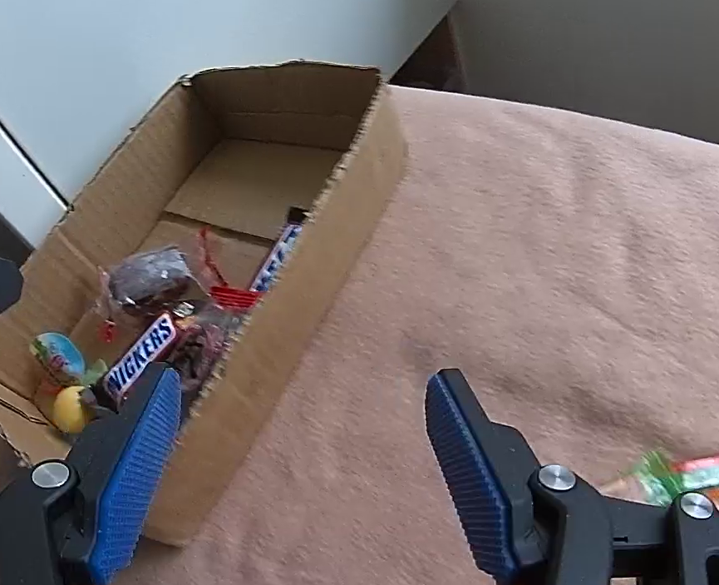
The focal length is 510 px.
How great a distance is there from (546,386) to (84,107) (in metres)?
0.334

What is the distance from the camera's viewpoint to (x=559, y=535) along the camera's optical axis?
6.9 cm

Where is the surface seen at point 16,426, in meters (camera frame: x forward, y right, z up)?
(0.215, -0.174, -0.074)

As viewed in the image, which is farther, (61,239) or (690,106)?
(690,106)

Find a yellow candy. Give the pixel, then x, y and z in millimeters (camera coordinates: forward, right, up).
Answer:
(70, 409), at (242, -154, -67)

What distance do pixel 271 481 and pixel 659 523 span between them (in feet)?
0.585

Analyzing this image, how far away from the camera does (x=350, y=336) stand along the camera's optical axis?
251 millimetres

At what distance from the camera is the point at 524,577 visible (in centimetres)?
6.9

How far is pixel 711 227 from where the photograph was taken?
22.0 cm

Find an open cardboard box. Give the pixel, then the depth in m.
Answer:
(303, 319), 0.235 m

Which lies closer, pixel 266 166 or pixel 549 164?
pixel 549 164

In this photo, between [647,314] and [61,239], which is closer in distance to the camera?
[647,314]

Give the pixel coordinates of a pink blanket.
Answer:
(627,260)

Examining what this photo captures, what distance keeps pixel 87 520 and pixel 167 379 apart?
47mm

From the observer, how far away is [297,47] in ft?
1.495

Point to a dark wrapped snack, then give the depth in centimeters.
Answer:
[150, 276], 26.7 centimeters

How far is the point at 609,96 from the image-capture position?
0.664 meters

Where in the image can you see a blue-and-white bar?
(279, 255)

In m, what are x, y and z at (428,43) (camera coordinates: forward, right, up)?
(0.742, 0.118, 0.390)

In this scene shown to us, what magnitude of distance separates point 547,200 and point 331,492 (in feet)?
0.598

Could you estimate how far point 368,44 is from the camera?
54.5 cm

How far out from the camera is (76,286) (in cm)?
29.3
